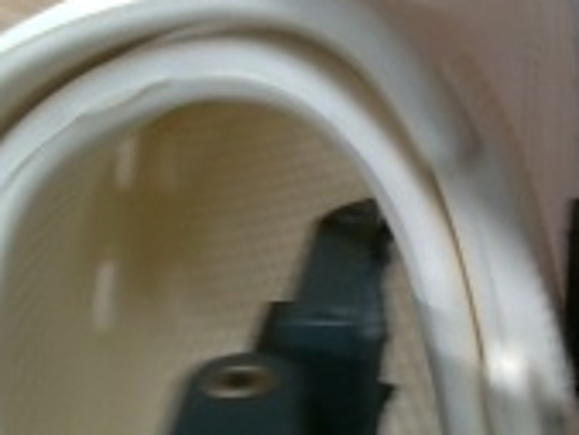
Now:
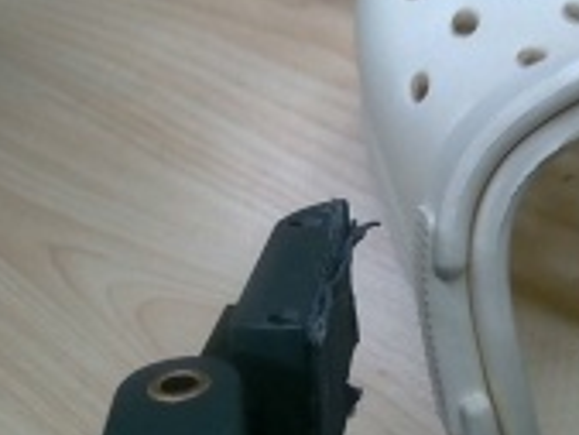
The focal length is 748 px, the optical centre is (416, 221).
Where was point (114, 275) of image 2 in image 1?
out of view
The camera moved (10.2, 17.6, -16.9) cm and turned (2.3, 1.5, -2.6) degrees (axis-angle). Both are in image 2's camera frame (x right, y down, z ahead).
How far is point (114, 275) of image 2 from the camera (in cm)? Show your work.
In image 1: out of view, so can't triangulate
Depth ≈ 24.3 cm
